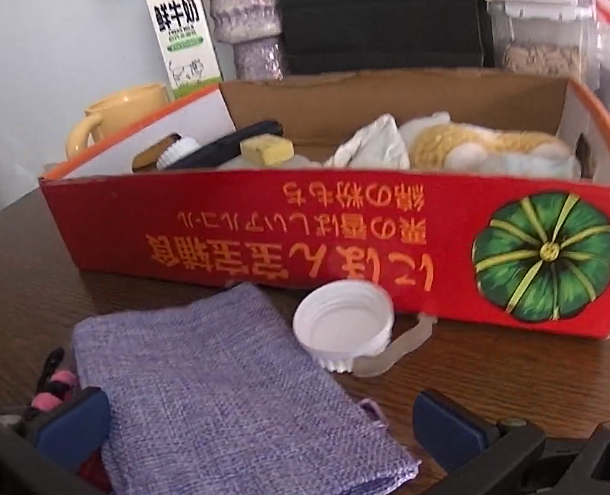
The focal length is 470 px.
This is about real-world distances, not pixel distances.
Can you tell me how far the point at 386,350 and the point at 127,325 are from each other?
0.384ft

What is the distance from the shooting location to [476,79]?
34.1 cm

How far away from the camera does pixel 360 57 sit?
21.54 inches

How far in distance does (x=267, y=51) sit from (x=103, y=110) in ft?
0.886

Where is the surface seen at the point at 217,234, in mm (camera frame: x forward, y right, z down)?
(226, -43, -7)

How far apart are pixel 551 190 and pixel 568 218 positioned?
13 mm

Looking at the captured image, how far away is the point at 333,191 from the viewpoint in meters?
0.187

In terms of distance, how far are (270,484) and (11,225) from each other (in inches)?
16.99

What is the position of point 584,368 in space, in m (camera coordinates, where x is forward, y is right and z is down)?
(0.167, 0.120, 0.048)

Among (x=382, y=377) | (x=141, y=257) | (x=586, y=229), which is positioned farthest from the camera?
(x=141, y=257)

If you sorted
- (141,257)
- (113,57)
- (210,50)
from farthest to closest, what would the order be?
(113,57) → (210,50) → (141,257)

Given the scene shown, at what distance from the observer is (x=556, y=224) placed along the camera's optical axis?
15.5 centimetres

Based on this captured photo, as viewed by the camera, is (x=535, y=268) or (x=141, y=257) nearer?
(x=535, y=268)

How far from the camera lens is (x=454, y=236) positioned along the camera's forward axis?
0.578ft

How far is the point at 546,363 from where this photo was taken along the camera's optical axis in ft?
0.569

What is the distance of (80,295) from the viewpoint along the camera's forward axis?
0.273m

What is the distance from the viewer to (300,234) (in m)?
0.206

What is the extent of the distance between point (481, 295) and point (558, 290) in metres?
0.034

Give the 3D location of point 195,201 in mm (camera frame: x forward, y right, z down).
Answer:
(218, -52, -23)

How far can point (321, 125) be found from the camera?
1.380 ft

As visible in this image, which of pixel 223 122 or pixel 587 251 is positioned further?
pixel 223 122

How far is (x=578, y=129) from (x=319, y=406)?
0.254m
